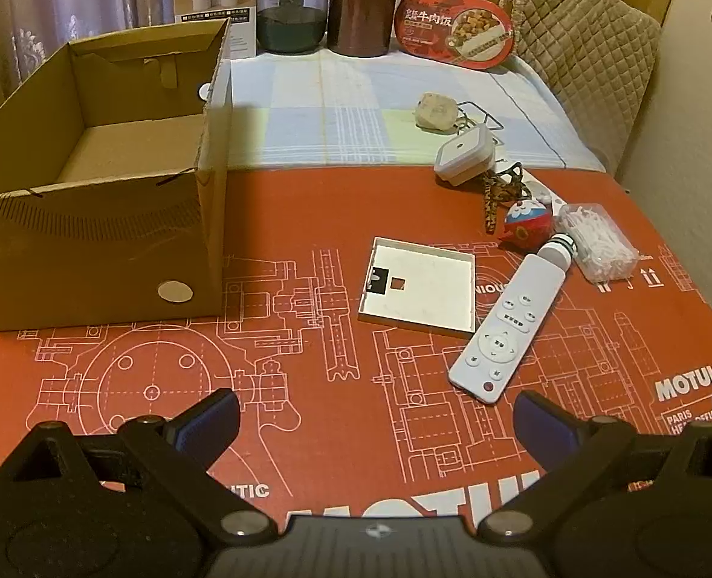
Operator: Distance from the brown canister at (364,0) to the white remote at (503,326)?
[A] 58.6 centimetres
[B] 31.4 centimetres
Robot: [A] 58.6 centimetres
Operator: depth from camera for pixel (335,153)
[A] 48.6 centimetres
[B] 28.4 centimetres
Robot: [A] 48.6 centimetres
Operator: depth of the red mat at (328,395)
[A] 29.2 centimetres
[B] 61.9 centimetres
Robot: [A] 29.2 centimetres
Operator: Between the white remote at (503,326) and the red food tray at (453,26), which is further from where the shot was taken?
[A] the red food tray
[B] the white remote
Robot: [A] the red food tray
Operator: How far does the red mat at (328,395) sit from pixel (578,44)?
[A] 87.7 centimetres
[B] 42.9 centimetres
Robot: [A] 87.7 centimetres
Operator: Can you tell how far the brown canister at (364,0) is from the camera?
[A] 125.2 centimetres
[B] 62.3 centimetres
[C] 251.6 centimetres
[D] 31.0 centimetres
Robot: [B] 62.3 centimetres
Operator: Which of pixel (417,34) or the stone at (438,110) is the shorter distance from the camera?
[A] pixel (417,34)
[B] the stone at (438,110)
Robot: [B] the stone at (438,110)
